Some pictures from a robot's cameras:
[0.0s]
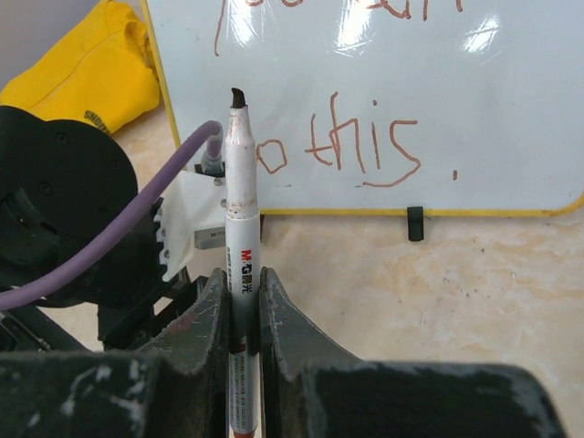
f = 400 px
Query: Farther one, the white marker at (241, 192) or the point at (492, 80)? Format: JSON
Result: {"result": "point at (492, 80)"}
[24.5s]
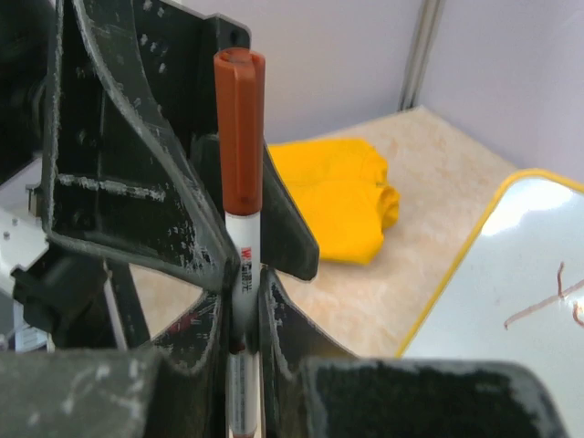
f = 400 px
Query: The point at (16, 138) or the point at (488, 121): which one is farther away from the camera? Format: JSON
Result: {"result": "point at (488, 121)"}
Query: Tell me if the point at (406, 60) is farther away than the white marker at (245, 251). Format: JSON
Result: {"result": true}
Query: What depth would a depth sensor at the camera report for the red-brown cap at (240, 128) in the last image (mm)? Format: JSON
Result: {"result_mm": 95}
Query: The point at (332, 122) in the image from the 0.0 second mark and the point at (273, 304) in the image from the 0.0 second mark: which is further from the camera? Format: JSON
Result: {"result": "point at (332, 122) in the image from the 0.0 second mark"}
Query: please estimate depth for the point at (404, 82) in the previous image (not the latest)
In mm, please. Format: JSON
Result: {"result_mm": 308}
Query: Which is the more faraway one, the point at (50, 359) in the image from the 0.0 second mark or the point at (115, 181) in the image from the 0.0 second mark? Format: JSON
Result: {"result": "point at (115, 181) in the image from the 0.0 second mark"}
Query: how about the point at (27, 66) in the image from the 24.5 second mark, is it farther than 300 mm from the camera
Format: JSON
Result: {"result": false}
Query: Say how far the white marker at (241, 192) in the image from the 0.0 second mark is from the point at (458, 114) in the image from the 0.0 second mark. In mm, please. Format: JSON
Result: {"result_mm": 258}
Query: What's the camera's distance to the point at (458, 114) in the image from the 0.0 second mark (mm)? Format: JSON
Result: {"result_mm": 311}
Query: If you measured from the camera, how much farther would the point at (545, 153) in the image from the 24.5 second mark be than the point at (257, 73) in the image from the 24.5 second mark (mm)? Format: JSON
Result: {"result_mm": 632}
